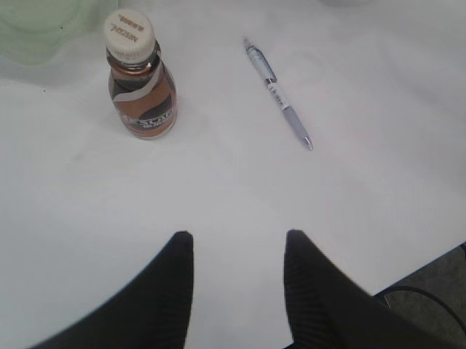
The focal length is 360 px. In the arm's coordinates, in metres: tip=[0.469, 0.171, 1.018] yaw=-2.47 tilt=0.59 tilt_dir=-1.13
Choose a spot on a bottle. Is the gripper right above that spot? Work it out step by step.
Bottle: pixel (141, 85)
Where the gripper would land: (198, 243)
Offset right in the image ≈ -0.054 m
Offset up in the image ≈ 0.121 m
Image right, in the arm's axes = (cos(yaw), sin(yaw)) = (cos(-2.47), sin(-2.47)) = (-0.783, -0.622)
Image up, in the arm's axes = (-sin(yaw), cos(yaw)) = (0.622, -0.783)
Move = offset right × image right + offset up × image up = -0.054 × (-0.783, -0.622) + 0.121 × (0.622, -0.783) = (0.118, -0.061) m
Target = tip + move = (0.469, 0.171) + (0.118, -0.061) = (0.587, 0.110) m
Length of the move = √(0.118² + (-0.061)²) = 0.133 m
Lined up (within 0.02 m)? 0.133 ≥ 0.02, so no
